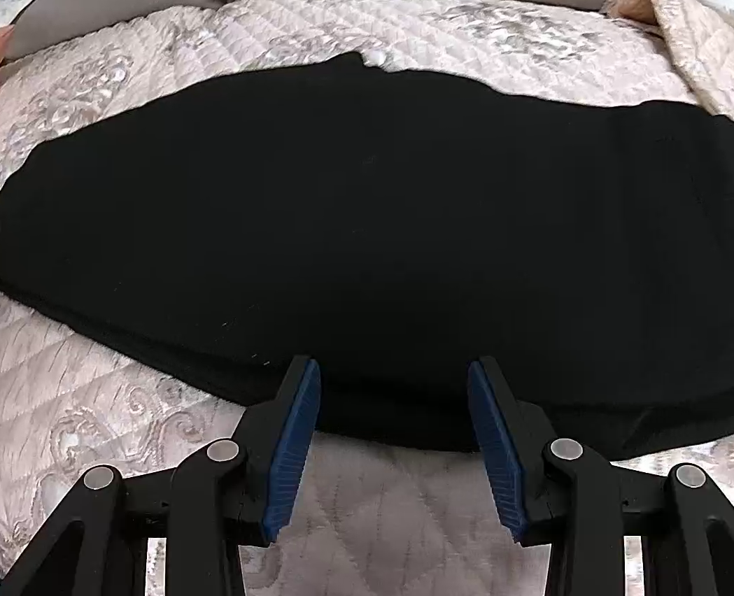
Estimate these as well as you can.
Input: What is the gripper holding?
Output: The gripper isn't holding anything; its jaws are open and empty.
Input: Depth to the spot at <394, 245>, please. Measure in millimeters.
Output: 162
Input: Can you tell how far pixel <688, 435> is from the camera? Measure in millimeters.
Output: 114
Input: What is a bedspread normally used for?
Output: It is used to cover a bed.
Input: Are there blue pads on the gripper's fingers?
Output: Yes, there are.
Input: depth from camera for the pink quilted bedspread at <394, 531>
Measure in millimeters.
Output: 119
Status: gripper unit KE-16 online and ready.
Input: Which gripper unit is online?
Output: Gripper unit KE-16 is online.
